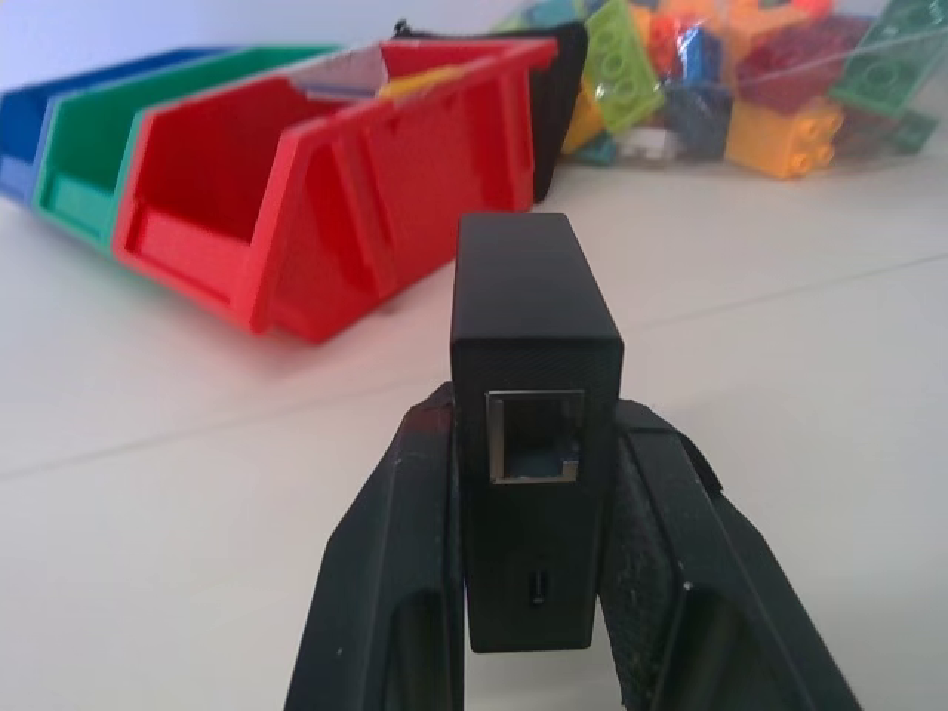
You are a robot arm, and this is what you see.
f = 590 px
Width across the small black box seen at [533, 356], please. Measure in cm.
roughly 1.9 cm
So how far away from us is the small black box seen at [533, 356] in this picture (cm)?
About 7.0 cm.
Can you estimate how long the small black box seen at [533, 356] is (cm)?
That's around 7.1 cm.
